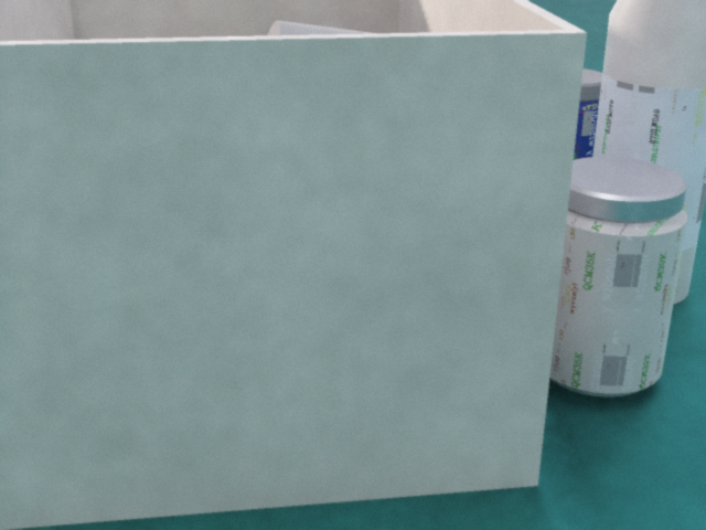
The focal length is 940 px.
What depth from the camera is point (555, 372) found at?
53.7 cm

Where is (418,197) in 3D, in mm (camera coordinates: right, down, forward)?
(27, -28, 389)

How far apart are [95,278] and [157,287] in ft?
0.082

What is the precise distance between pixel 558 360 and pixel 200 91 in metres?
0.275

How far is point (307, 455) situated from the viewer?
43.5 centimetres

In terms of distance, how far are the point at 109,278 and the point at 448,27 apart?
11.25 inches

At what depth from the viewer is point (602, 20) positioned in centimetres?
162.3

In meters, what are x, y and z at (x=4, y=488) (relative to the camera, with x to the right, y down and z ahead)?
(-0.156, 0.100, 0.421)

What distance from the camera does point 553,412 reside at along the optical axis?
52.0 cm

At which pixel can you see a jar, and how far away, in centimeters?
(618, 275), 49.6 centimeters

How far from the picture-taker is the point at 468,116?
1.237 ft

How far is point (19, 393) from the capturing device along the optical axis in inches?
15.83

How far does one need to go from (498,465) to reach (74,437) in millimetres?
198

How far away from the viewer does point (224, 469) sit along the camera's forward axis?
432 millimetres

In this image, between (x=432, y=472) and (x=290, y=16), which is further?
(x=290, y=16)

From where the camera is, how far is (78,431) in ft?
1.357

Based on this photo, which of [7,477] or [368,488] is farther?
[368,488]

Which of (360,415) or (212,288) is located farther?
(360,415)
